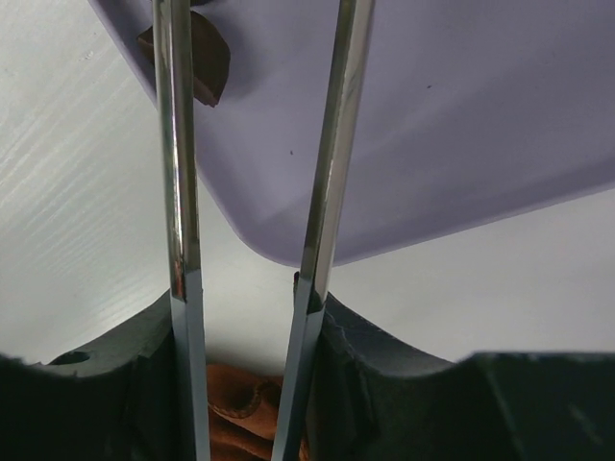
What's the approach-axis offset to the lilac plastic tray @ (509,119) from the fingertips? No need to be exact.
About 0.04 m, forward only.
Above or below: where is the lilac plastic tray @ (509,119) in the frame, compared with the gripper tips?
In the frame, the lilac plastic tray @ (509,119) is above the gripper tips.
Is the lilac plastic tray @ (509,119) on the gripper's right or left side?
For the lilac plastic tray @ (509,119), it's right.
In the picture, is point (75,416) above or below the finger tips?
In the picture, point (75,416) is below the finger tips.
